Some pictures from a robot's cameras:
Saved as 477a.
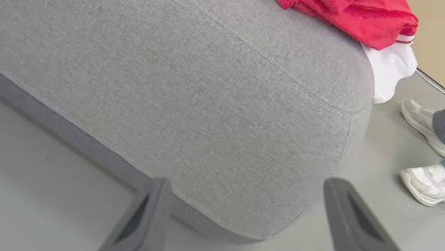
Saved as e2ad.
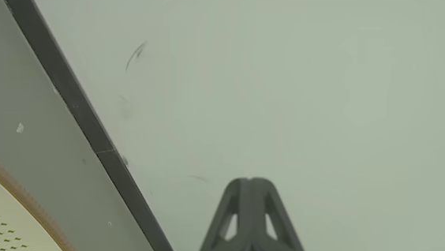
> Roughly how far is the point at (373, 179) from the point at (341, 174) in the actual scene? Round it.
about 0.05 meters
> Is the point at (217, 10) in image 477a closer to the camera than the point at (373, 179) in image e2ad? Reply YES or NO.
YES
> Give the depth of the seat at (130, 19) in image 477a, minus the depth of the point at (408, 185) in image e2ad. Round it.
-0.22 meters
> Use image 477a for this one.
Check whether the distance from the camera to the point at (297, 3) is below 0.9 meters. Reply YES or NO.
YES
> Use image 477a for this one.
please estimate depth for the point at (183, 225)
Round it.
about 0.62 meters
